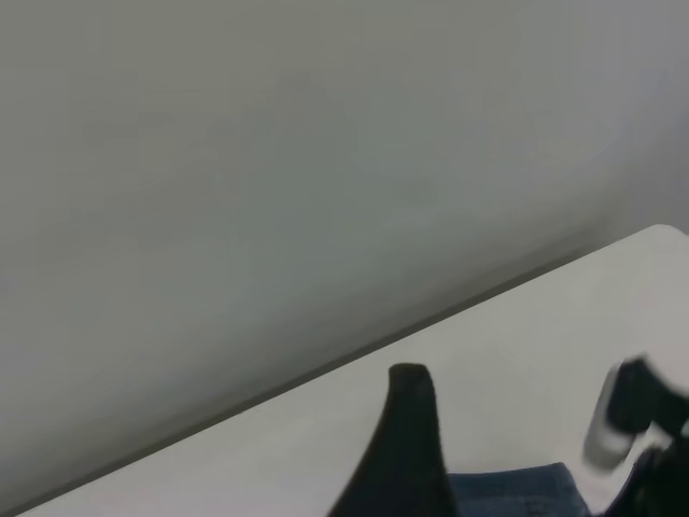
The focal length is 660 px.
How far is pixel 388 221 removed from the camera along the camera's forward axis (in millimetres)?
746

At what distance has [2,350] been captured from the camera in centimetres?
58.0

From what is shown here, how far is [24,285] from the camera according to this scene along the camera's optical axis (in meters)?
0.543

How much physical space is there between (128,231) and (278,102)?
16.6 centimetres

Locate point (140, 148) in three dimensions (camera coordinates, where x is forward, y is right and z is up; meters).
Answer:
(0.509, -0.162, 0.091)

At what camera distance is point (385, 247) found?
779mm

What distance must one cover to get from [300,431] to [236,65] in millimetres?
399

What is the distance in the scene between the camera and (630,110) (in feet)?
2.811

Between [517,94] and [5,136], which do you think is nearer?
[5,136]

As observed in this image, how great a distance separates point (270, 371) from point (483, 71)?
437mm

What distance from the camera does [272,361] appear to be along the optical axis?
0.819m

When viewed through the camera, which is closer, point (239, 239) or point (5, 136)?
point (5, 136)

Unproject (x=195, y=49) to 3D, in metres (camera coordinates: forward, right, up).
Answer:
(0.476, -0.112, 0.156)

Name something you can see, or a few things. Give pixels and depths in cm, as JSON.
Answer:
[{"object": "pants", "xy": [517, 490], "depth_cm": 64.8}]

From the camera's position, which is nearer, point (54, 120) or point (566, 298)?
point (54, 120)

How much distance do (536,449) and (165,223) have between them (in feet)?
1.476

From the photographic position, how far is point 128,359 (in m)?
0.675

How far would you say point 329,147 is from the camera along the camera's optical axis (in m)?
0.615
